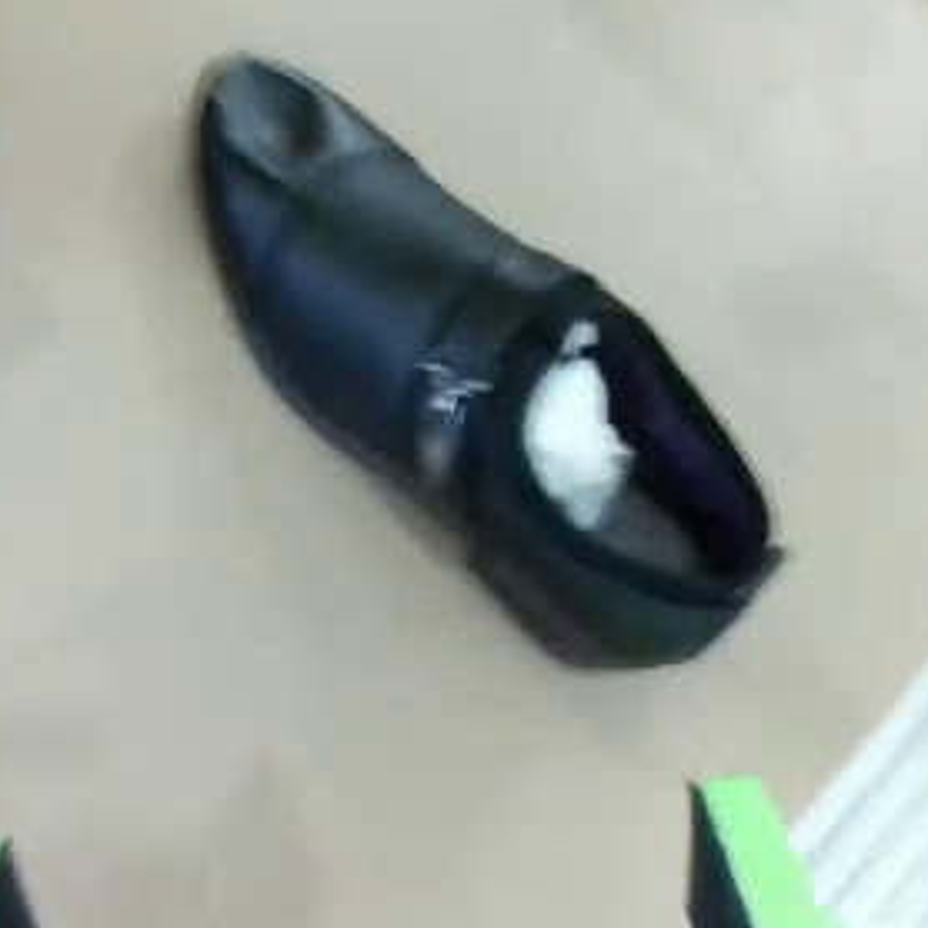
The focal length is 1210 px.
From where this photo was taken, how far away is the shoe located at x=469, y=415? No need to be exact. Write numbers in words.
Thirty-eight centimetres
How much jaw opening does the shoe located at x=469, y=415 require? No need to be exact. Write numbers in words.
Ten centimetres
